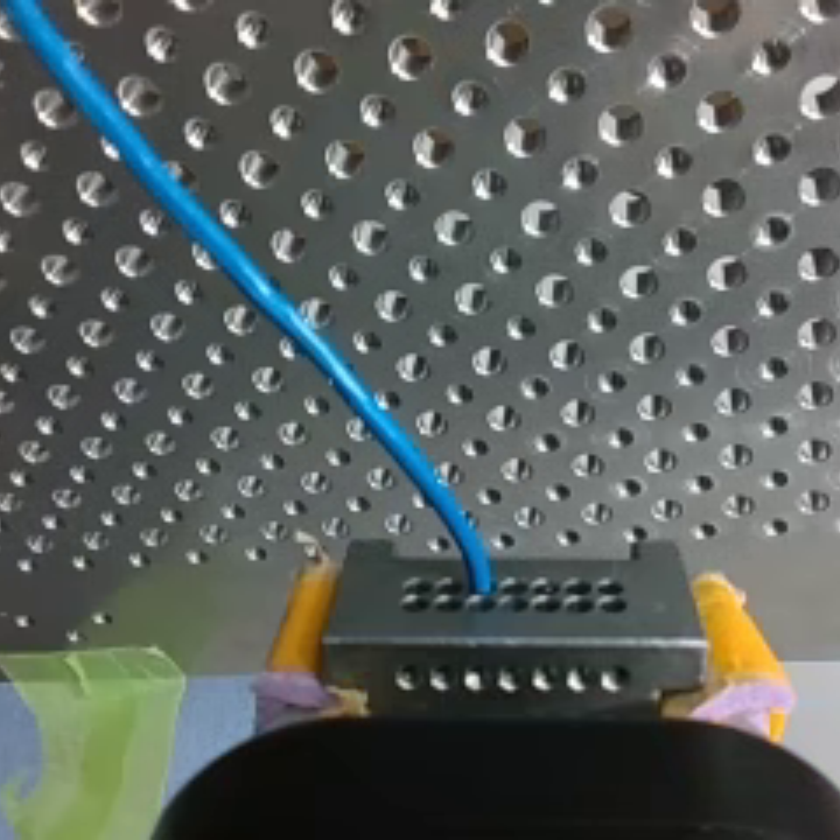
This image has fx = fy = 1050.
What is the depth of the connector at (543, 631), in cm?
11.4
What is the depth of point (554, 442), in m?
0.290
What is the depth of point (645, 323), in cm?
25.5
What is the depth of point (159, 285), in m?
0.261
